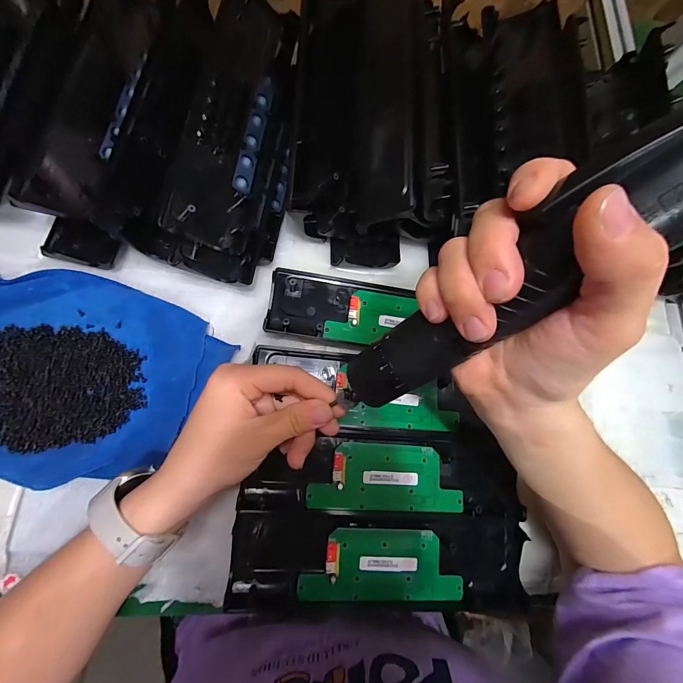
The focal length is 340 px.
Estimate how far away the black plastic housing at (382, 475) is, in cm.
30.4
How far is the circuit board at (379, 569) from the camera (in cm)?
27.9
